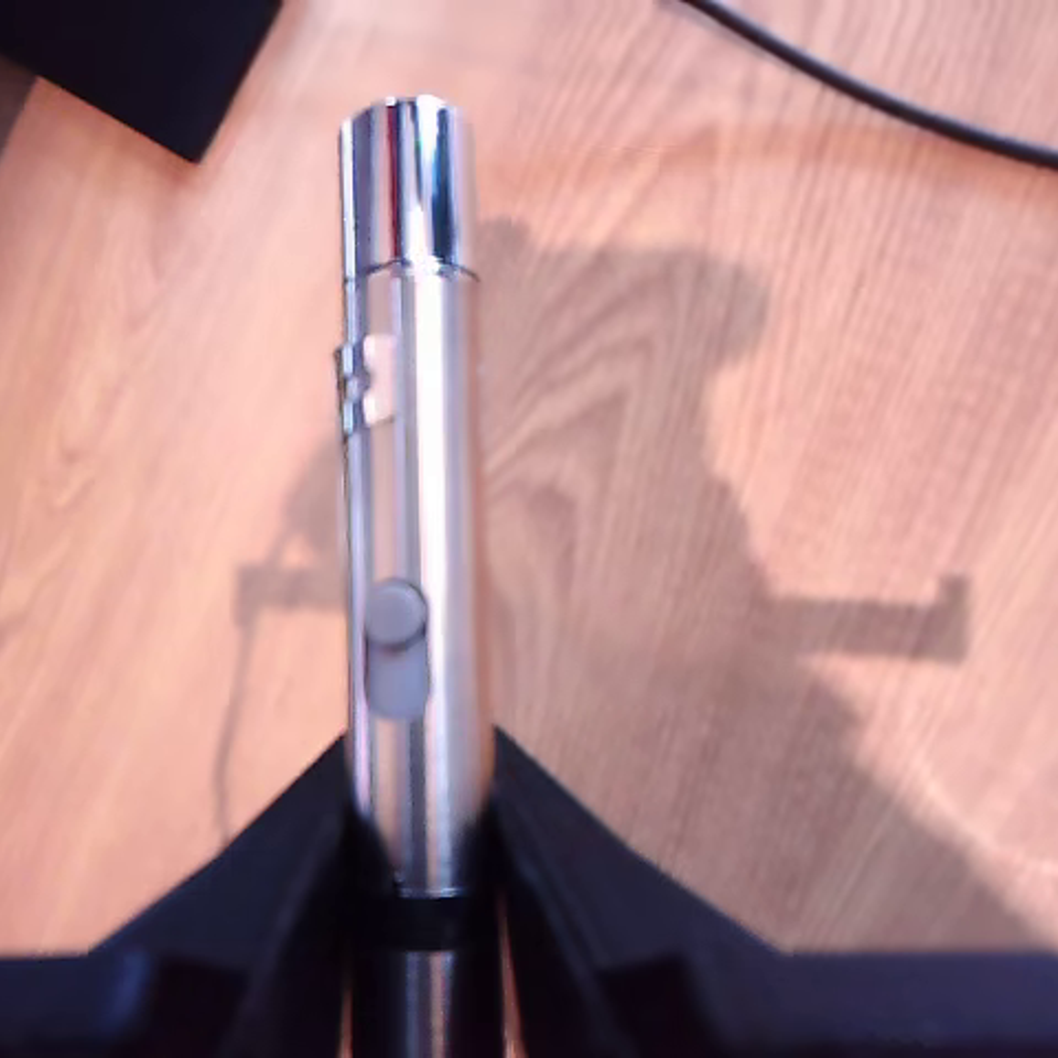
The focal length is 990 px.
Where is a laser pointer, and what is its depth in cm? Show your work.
Location: (413, 441)
Opposite edges: (346, 581), (471, 576)
Span in the image = sqrt((471 - 346)^2 + (581 - 576)^2) = 125 px
Physical span ≈ 1.3 cm
Distance = focal length * physical span / span in the image = 990 * 1.3 / 125 = 10.3 cm
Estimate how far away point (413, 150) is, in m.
0.110
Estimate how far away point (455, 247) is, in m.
0.110
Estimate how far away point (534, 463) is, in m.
0.281
